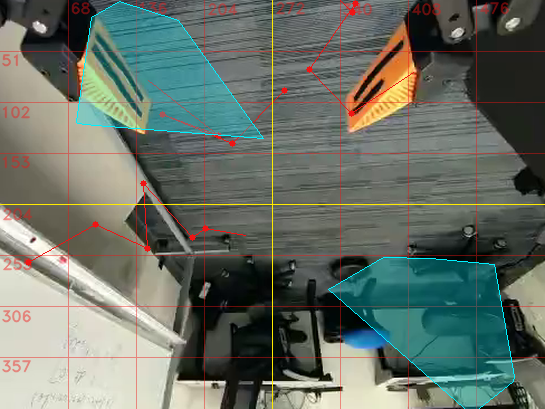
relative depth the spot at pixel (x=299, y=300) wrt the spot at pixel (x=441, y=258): 0.83 m.
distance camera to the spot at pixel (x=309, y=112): 1.13 m.
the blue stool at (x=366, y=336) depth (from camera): 1.90 m.
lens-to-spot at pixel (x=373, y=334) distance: 1.89 m.
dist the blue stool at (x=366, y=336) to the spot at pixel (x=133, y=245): 1.65 m.
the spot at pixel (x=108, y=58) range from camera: 0.12 m.
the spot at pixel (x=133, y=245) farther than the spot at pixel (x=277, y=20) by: 0.81 m.
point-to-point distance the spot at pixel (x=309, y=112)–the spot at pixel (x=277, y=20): 0.39 m.
